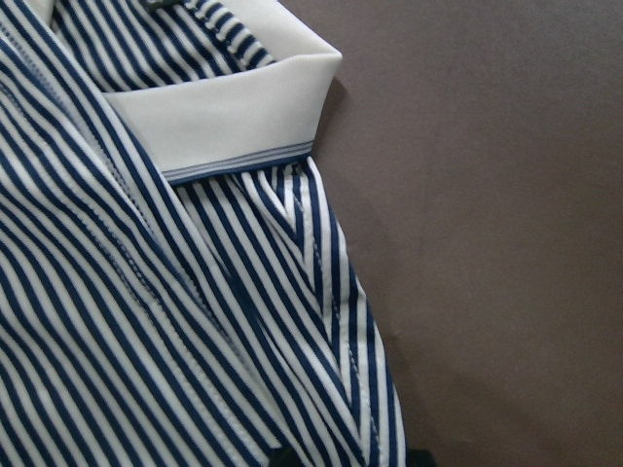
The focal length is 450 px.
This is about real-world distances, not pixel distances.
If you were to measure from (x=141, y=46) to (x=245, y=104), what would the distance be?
0.048 metres

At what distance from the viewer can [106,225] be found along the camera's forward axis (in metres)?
0.161

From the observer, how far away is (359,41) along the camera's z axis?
189mm

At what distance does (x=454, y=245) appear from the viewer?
6.69 inches

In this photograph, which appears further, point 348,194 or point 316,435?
point 348,194

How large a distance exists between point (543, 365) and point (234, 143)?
0.136m

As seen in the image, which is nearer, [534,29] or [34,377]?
[34,377]

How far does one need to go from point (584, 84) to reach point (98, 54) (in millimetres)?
192

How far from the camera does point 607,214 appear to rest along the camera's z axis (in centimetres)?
16.9

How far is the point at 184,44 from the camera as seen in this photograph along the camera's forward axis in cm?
17.5

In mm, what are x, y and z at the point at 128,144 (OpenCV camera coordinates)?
(-67, -32, 162)

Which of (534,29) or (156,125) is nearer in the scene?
(156,125)

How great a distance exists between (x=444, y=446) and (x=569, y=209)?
0.324ft

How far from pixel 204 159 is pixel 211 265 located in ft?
0.126

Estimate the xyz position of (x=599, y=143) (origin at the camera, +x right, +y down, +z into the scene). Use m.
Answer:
(0.111, -0.034, 0.175)

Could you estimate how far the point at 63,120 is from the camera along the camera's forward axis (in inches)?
6.42

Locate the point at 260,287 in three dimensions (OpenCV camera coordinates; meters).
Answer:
(-0.019, 0.020, 0.161)

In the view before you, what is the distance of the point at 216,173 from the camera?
16.2 cm

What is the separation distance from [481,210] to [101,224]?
0.461 ft

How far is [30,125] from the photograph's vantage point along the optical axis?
165 millimetres

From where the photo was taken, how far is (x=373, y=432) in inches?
5.97
